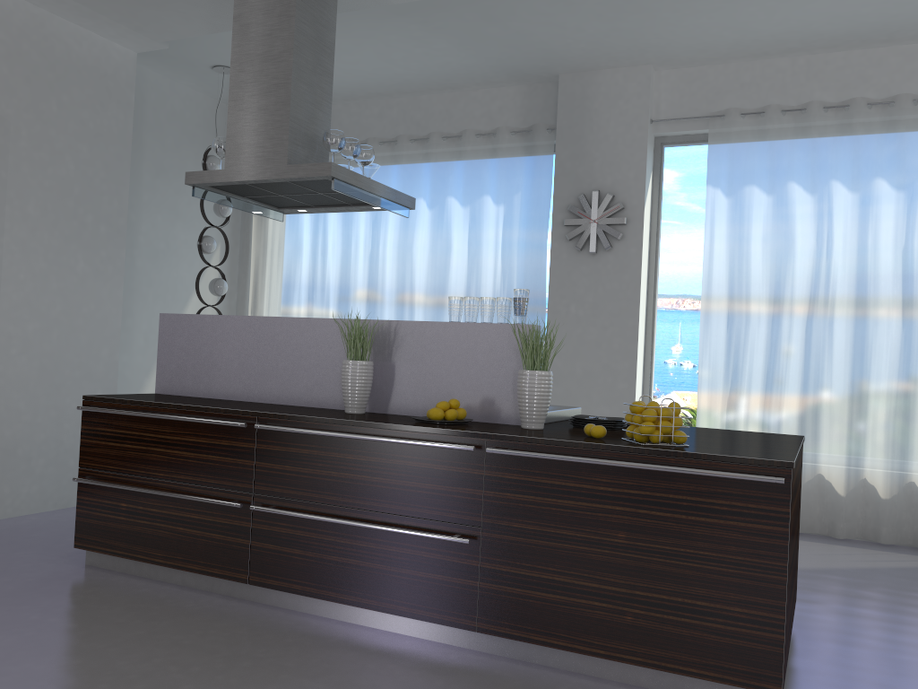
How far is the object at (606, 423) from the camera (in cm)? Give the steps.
Edge pixels: (571, 424), (626, 425)
Actual size: about 24.6 cm
Apparent size = sqrt((626 - 571)^2 + (425 - 424)^2) = 55 px
Focal length: about 800 px
Depth = focal length * actual size / apparent size = 800 * 24.6 / 55 = 357.8 cm
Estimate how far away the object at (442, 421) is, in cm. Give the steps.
Edge pixels: (413, 419), (470, 422)
Actual size: about 24.9 cm
Apparent size = sqrt((470 - 413)^2 + (422 - 419)^2) = 57 px
Depth = focal length * actual size / apparent size = 800 * 24.9 / 57 = 349.5 cm
